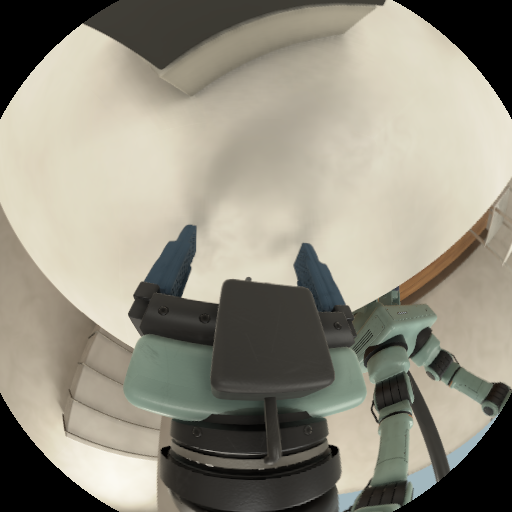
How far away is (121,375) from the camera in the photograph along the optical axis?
1.114m

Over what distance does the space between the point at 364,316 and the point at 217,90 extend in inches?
27.47

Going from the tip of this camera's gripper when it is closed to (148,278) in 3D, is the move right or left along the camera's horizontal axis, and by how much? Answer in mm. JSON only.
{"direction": "left", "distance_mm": 53}

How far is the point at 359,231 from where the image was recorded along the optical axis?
0.576 ft

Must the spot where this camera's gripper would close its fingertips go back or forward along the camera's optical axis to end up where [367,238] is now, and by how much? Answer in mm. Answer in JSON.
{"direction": "forward", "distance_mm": 23}

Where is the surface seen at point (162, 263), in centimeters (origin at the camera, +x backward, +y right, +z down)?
(-9.6, -5.7, 0.5)

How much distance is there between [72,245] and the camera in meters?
0.169

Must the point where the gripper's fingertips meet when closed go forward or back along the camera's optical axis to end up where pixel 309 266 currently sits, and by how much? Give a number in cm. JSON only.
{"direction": "back", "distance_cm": 2.8}

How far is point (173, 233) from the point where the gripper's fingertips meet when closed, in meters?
0.083

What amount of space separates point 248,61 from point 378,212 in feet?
0.649

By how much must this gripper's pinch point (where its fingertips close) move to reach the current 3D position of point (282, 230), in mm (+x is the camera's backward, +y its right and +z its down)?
(-16, 34, -17)

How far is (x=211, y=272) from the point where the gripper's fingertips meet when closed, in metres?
0.071

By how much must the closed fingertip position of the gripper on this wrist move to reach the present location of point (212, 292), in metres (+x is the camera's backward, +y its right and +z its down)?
(-0.067, -0.051, 0.057)

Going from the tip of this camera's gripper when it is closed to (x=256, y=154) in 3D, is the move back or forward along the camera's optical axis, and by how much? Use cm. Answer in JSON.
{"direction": "back", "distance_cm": 2.8}

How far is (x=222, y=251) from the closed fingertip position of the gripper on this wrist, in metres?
0.041

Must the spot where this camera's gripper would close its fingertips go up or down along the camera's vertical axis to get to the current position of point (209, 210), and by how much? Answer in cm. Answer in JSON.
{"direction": "up", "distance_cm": 3.5}

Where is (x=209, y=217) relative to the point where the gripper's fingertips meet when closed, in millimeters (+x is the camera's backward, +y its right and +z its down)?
(-5, -38, -29)

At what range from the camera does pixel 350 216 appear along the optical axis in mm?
165

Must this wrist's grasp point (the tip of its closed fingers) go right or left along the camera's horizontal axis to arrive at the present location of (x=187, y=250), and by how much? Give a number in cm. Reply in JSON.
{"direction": "left", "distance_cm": 4.1}

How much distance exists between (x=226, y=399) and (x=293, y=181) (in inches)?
6.19
